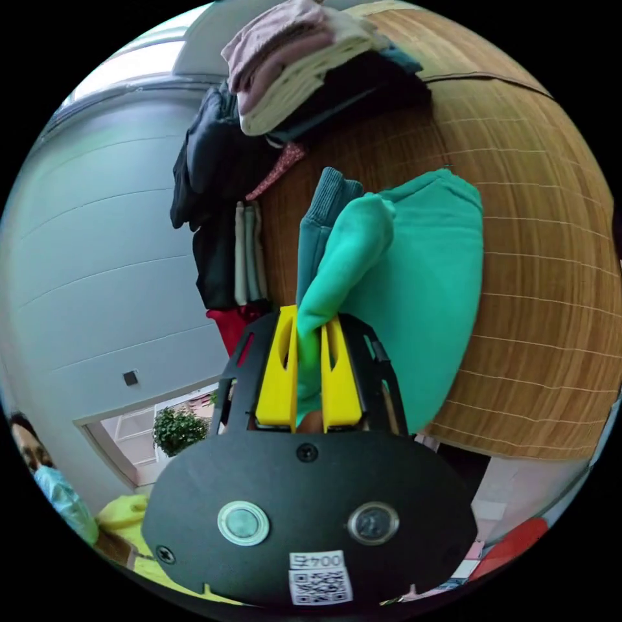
What's farther from the viewpoint: the surface at 238,201 or the surface at 308,470?
Options: the surface at 238,201 | the surface at 308,470
the surface at 238,201
How far from the camera would you say the surface at 181,203 is?
Options: 399.0 centimetres | 191.3 centimetres | 91.7 centimetres | 43.9 centimetres
43.9 centimetres
is the surface at 217,205 nearer to camera compared to the surface at 225,175
Options: No | Yes
No
How far off is the surface at 373,378 from whoever took this picture?
Options: 4.7 centimetres | 7.2 centimetres
7.2 centimetres
What distance is there between the surface at 217,205 and the surface at 308,470?
Options: 115.7 centimetres | 190.0 centimetres | 70.5 centimetres
70.5 centimetres
